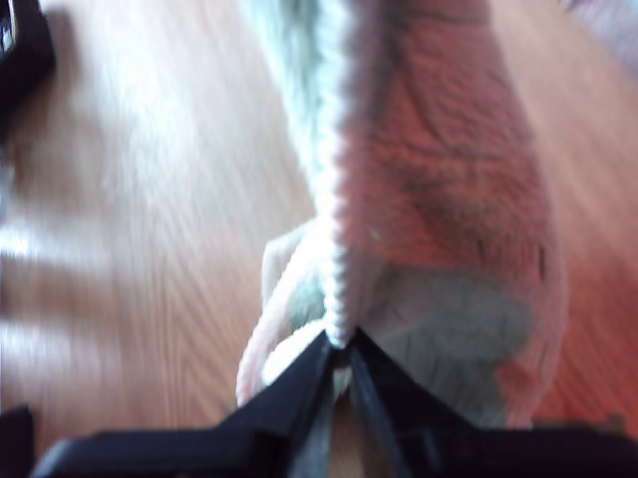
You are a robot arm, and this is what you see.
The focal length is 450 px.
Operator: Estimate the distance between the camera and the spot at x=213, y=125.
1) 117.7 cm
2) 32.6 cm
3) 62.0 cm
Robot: 2) 32.6 cm
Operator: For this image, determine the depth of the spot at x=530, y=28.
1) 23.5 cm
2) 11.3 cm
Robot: 1) 23.5 cm
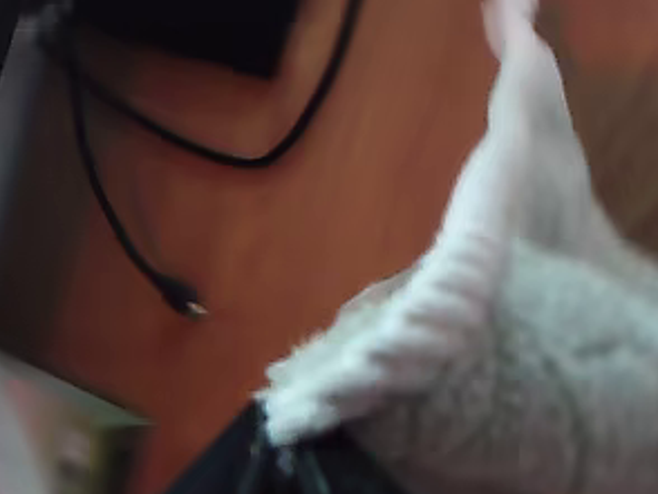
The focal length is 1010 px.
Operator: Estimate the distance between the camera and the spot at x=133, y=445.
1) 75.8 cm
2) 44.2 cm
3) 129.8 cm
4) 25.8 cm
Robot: 2) 44.2 cm
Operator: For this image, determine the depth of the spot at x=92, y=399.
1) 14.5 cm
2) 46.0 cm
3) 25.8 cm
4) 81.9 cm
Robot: 2) 46.0 cm
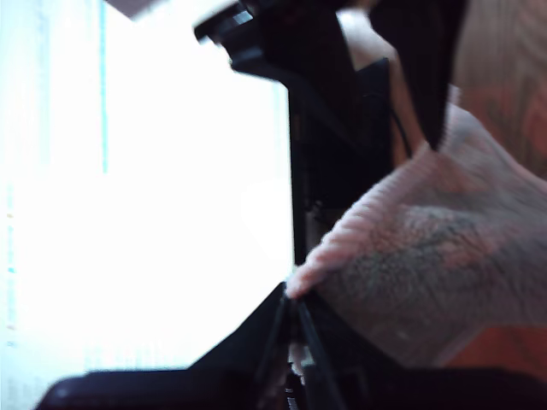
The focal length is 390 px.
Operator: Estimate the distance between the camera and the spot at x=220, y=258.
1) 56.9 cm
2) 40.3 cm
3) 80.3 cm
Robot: 2) 40.3 cm
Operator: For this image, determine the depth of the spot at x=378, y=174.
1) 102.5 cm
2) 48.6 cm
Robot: 2) 48.6 cm
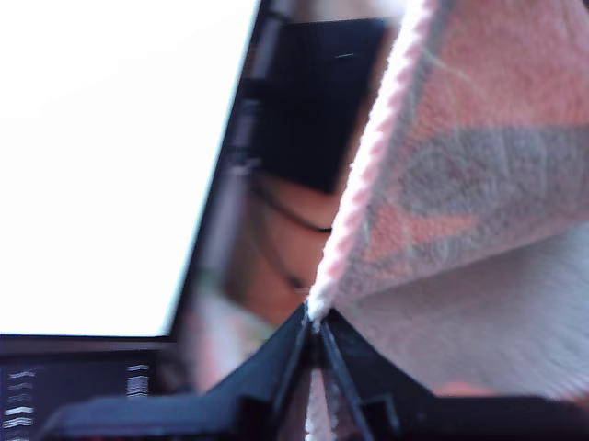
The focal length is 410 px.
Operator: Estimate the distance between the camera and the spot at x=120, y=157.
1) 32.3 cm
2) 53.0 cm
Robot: 1) 32.3 cm
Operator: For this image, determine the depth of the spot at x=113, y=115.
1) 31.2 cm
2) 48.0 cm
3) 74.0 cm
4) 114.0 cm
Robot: 1) 31.2 cm
